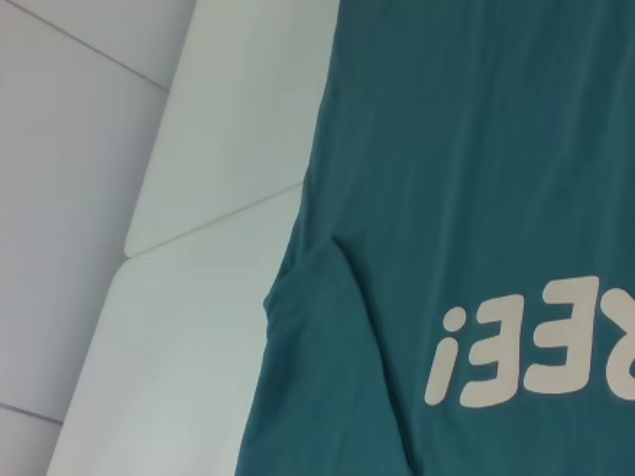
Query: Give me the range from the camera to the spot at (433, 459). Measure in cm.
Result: 41.7
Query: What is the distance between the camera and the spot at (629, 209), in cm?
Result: 38.0
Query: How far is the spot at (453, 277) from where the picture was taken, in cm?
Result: 45.7
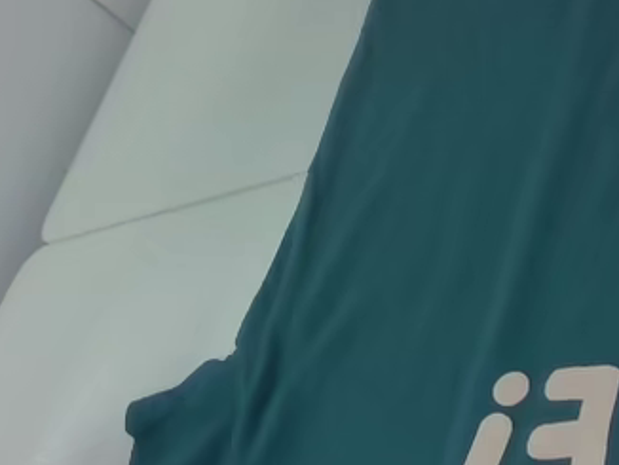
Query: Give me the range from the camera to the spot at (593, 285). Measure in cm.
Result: 40.2
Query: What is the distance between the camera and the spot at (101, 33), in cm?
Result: 94.4
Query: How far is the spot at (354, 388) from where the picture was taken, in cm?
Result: 47.2
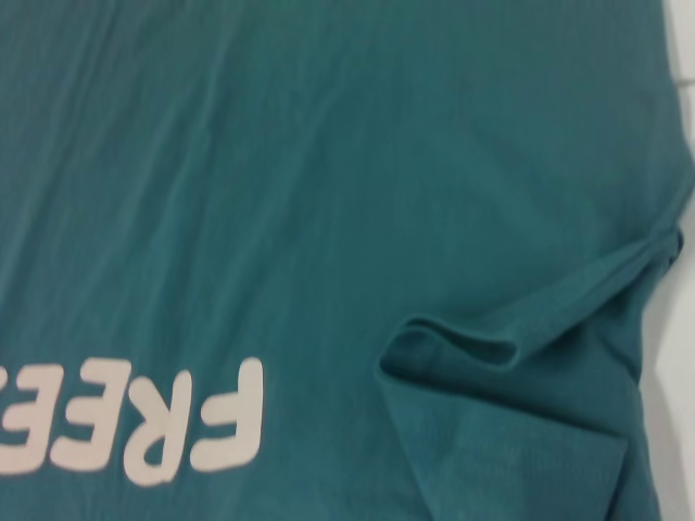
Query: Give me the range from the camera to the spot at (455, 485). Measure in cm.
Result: 24.5
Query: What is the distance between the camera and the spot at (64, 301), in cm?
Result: 35.8
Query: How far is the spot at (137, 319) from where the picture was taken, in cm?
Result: 33.6
